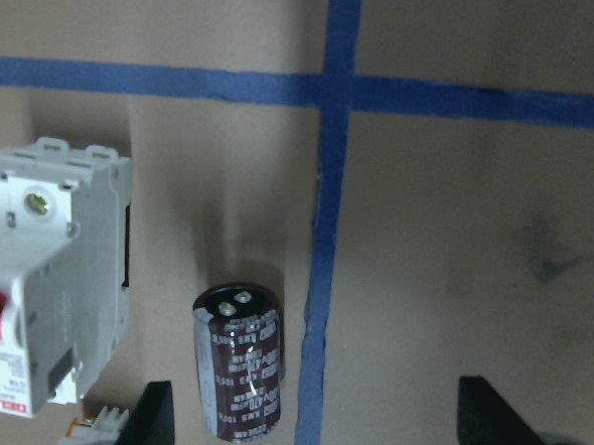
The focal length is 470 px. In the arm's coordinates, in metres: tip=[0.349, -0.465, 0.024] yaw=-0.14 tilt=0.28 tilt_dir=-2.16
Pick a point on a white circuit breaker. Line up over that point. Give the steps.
White circuit breaker: pixel (32, 301)
Going straight down, the gripper lands at: (315, 341)
Error right in the image ≈ -0.071 m
Error up in the image ≈ 0.050 m
Image right, in the arm's axes = (cos(yaw), sin(yaw)) = (cos(-0.14), sin(-0.14)) = (0.990, -0.140)
Image up, in the arm's axes = (-sin(yaw), cos(yaw)) = (0.140, 0.990)
Move = error right × image right + error up × image up = -0.071 × (0.990, -0.140) + 0.050 × (0.140, 0.990) = (-0.063, 0.059) m
Goal = tip + move = (0.349, -0.465) + (-0.063, 0.059) = (0.286, -0.406) m
Length of the move = √((-0.063)² + 0.059²) = 0.086 m
Lined up before the move (within 0.02 m)? 0.086 ≥ 0.02, so no
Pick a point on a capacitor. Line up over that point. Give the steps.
Capacitor: pixel (240, 361)
Going straight down, the gripper lands at: (315, 341)
Error right in the image ≈ -0.025 m
Error up in the image ≈ 0.011 m (as if seen from straight overhead; perspective puts the point's pixel below the landing spot)
Image right, in the arm's axes = (cos(yaw), sin(yaw)) = (cos(-0.14), sin(-0.14)) = (0.990, -0.140)
Image up, in the arm's axes = (-sin(yaw), cos(yaw)) = (0.140, 0.990)
Move = error right × image right + error up × image up = -0.025 × (0.990, -0.140) + 0.011 × (0.140, 0.990) = (-0.023, 0.014) m
Goal = tip + move = (0.349, -0.465) + (-0.023, 0.014) = (0.326, -0.451) m
Length of the move = √((-0.023)² + 0.014²) = 0.027 m
Lined up before the move (within 0.02 m)? 0.027 ≥ 0.02, so no
